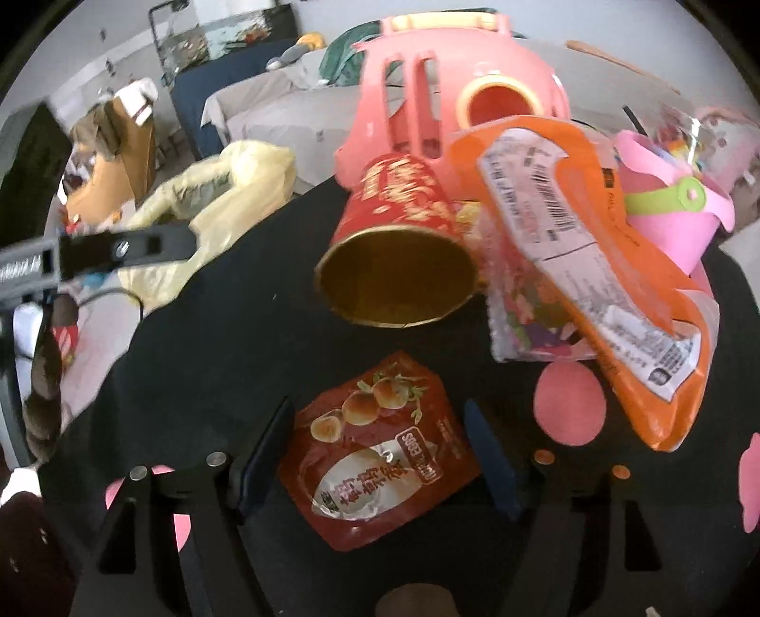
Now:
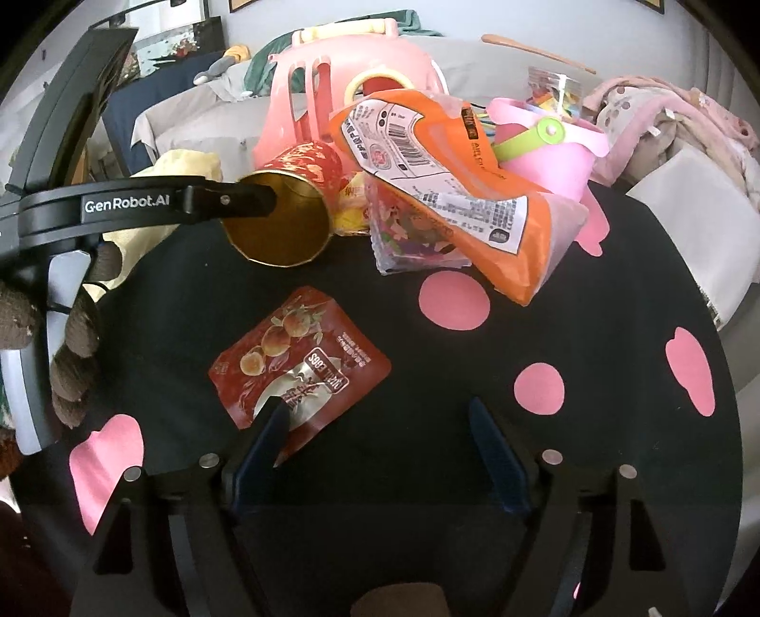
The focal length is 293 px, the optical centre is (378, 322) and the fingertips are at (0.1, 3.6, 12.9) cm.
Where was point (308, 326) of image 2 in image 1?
[405, 400]
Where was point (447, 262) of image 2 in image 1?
[573, 357]
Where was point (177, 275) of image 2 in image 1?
[239, 305]
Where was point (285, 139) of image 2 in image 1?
[374, 143]
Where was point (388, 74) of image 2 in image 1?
[511, 85]
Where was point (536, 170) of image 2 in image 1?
[663, 232]
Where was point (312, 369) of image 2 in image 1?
[404, 451]
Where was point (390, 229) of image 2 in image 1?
[515, 305]
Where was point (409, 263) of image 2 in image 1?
[534, 358]
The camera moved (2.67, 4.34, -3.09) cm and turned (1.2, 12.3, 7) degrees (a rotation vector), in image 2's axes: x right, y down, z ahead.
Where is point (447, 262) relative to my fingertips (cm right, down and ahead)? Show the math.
Same point in image 1: (573, 357)
Lens distortion: large, but it has little effect on this depth
Without the rotation = (573, 357) rotated by (-1.2, -12.3, -7) degrees = (496, 341)
Disparity in y = 341 − 262 = 79 px
Pixels from centre = 341 − 322 = 19 px
Depth = (focal length × move down − pixels from centre × move ahead) / disparity = (293 × 4.34 − 19 × (-3.09)) / 79 = (1271.62 − (-58.71)) / 79 = 1330.33 / 79 = 16.8 cm
Right of the camera ≈ 4.1 cm
Down from the camera ≈ -3.6 cm
Offset = (right, down, depth) − fingertips = (4.1, -3.6, 16.8) − (0.1, 3.6, 12.9) = (4.0, -7.2, 3.9) cm
Between the fingers? no
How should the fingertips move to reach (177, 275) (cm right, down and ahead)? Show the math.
Same point in image 1: (239, 305)
Lens distortion: too large to triangulate
Depth by eye ≈ 19.1 cm
Right of the camera ≈ -16.0 cm
Down from the camera ≈ -3.7 cm
Offset = (right, down, depth) − fingertips = (-16.0, -3.7, 19.1) − (0.1, 3.6, 12.9) = (-16.1, -7.3, 6.2) cm
Between the fingers? no
